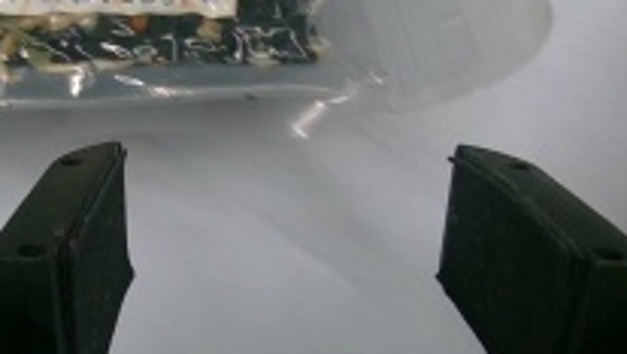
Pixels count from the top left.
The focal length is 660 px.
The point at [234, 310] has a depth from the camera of 16.6 cm.
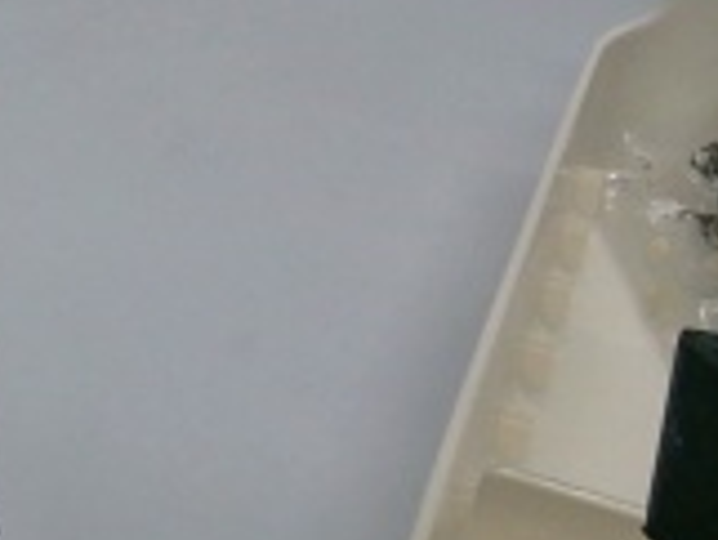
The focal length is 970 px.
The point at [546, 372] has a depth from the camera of 26.8 cm.
